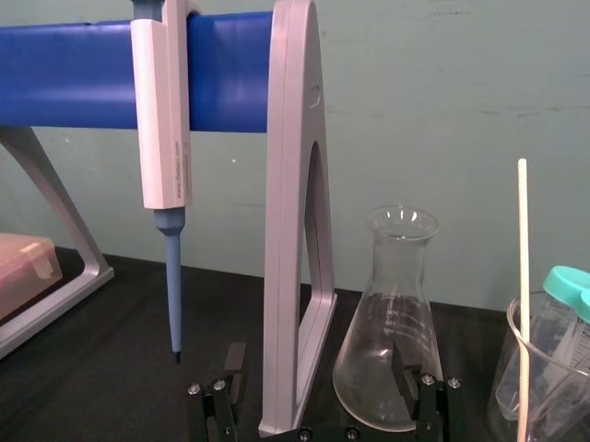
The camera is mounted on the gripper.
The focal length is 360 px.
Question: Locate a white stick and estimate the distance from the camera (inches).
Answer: 523,295, 9 in

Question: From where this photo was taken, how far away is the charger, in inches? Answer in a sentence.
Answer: This image doesn't seem to have a charger in it.

